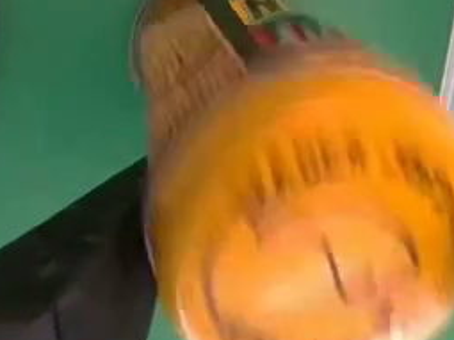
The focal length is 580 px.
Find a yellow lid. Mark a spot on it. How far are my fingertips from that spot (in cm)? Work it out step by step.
Where the fingertips would meet: pixel (301, 186), depth ≈ 10.9 cm
Yellow lid: pixel (321, 203), depth ≈ 7.8 cm
Forward = object depth − fingertip depth = 7.8 − 10.9 = -3.1 cm
Right of the fingertips ≈ 0.0 cm
Down from the fingertips ≈ -0.3 cm
Straight-line distance = √(forward² + right² + down²) = √((-3.1)² + 0.0² + (-0.3)²) = 3.1 cm
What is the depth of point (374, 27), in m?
0.197
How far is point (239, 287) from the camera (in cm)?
8.0
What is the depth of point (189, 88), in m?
0.103
